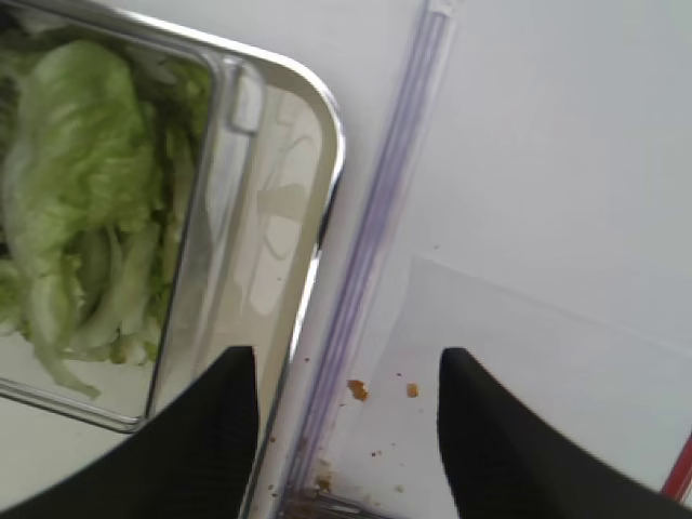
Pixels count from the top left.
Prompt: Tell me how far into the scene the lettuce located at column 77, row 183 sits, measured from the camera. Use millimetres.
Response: 173 millimetres

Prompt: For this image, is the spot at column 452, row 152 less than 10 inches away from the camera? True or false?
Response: true

